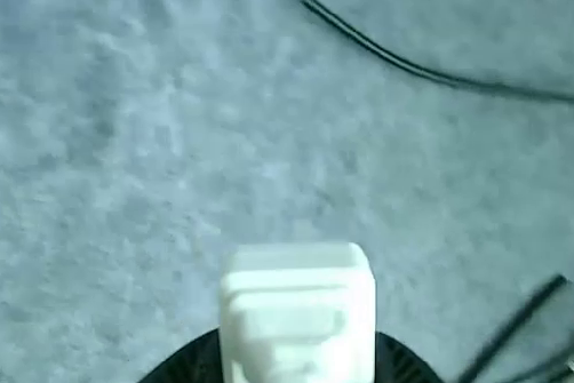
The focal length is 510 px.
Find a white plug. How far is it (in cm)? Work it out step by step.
Position in the image: (296, 302)
Endpoints: (223, 363), (374, 363)
Size in the image = 374 - 223 = 151 px
True size: about 3.2 cm
Depth = focal length * true size / size in the image = 510 * 3.2 / 151 = 10.8 cm
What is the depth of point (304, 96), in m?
0.184
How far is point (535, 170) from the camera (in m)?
0.212
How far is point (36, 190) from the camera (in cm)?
17.8
